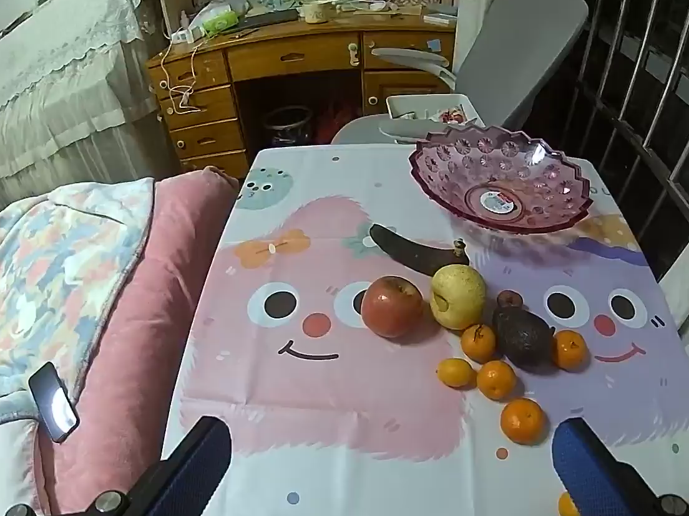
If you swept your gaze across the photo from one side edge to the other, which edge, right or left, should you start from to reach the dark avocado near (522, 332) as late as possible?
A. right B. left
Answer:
B
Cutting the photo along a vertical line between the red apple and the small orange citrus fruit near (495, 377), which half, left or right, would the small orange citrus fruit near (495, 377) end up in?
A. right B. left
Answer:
A
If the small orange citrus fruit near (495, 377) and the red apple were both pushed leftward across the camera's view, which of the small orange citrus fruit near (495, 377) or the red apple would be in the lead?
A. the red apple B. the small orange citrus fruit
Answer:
A
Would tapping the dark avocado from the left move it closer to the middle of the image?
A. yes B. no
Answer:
B
